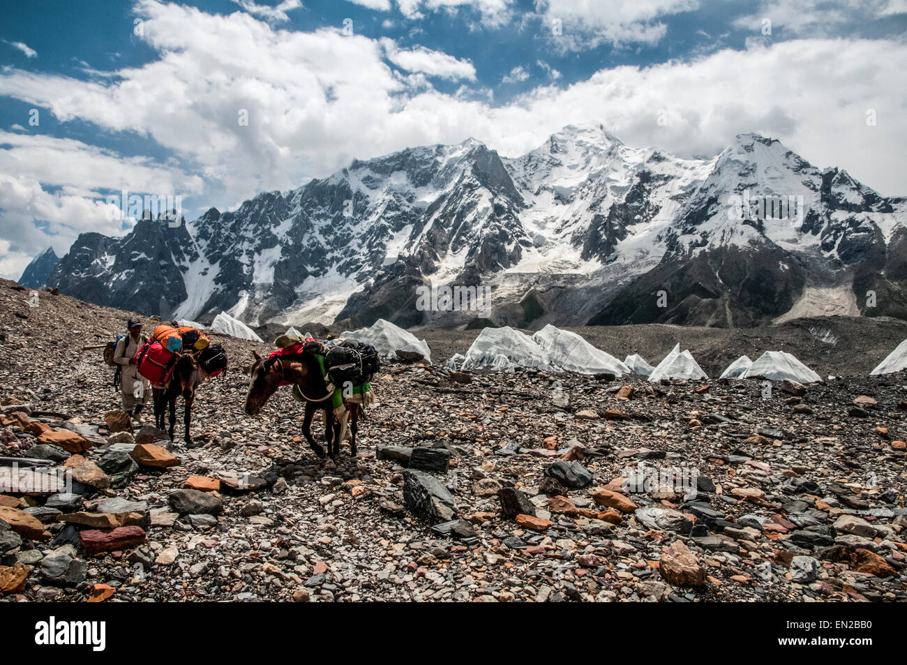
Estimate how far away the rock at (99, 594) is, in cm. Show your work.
Opposite edges: (87, 601), (115, 588)
Physical size ≈ 31.2 cm
Apparent size = sqrt((115 - 87)^2 + (601 - 588)^2) = 31 px
Focal length ≈ 480 px
Distance = focal length * physical size / apparent size = 480 * 31.2 / 31 = 483.1 cm
